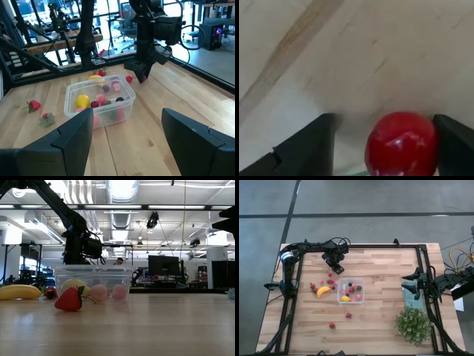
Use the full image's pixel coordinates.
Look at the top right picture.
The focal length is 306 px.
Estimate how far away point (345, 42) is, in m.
0.10
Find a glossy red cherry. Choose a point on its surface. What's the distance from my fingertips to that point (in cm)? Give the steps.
Where the fingertips would meet: pixel (384, 127), depth ≈ 11.0 cm
Glossy red cherry: pixel (402, 151), depth ≈ 9.1 cm
Ahead = object depth - fingertip depth = 9.1 - 11.0 = -1.9 cm
Right of the fingertips ≈ 0.4 cm
Down from the fingertips ≈ 0.4 cm
Straight-line distance = √(ahead² + right² + down²) = √((-1.9)² + 0.4² + 0.4²) = 2.0 cm
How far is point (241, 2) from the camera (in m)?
0.09
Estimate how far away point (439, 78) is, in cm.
10.2
